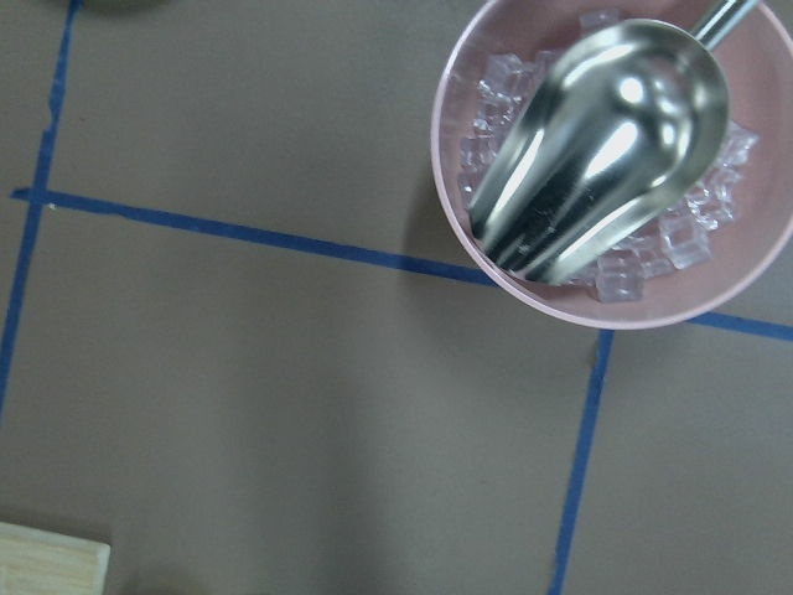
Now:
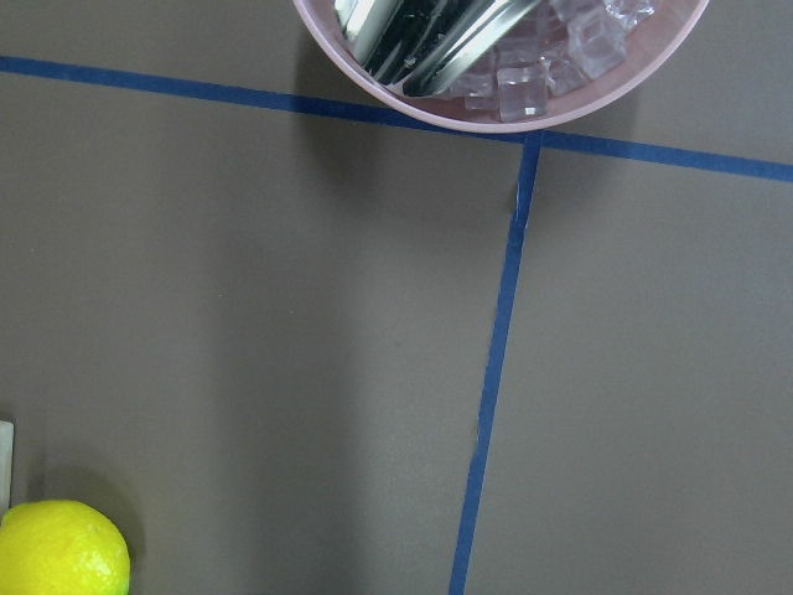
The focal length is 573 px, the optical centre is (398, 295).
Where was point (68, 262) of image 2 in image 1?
[180, 394]
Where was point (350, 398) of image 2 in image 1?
[437, 531]
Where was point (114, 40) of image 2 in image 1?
[242, 198]
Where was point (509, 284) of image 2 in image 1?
[588, 430]
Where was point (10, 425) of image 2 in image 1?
[107, 547]
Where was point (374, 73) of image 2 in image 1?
[496, 259]
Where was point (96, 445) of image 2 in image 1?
[190, 569]
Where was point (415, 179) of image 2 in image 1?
[506, 333]
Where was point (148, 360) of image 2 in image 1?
[248, 488]
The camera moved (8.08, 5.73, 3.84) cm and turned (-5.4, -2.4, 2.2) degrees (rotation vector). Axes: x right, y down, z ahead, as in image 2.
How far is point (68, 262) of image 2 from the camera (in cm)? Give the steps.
In image 1: (180, 394)
Lens distortion: small
Corrected for the turn = (180, 394) rotated by (5.4, 2.4, -2.2) degrees = (212, 346)
Parallax in x = 212 - 68 = 144 px
Pixels from centre = 212 - 398 = -186 px
Depth = (focal length * move right - pixels from centre * move ahead) / parallax = (573 * 8.08 - (-186) * 3.84) / 144 = (4629.84 - (-714.24)) / 144 = 5344.08 / 144 = 37.1 cm
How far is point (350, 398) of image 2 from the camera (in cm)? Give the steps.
In image 1: (437, 531)
Lens distortion: small
Corrected for the turn = (437, 531) rotated by (5.4, 2.4, -2.2) degrees = (467, 469)
Parallax in x = 467 - 350 = 117 px
Pixels from centre = 467 - 398 = 69 px
Depth = (focal length * move right - pixels from centre * move ahead) / parallax = (573 * 8.08 - 69 * 3.84) / 117 = (4629.84 - 264.96) / 117 = 4364.88 / 117 = 37.3 cm
